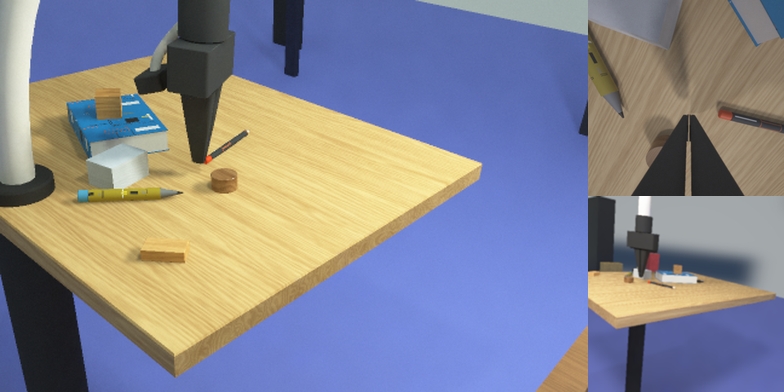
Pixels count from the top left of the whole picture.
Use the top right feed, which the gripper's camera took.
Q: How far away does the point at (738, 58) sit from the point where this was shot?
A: I'd say 11.3 cm.
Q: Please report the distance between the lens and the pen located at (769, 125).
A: I'd estimate 12.0 cm.
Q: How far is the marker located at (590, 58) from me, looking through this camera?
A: Depth: 10.6 cm.
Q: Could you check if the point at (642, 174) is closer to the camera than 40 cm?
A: yes
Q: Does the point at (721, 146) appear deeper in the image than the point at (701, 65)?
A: yes
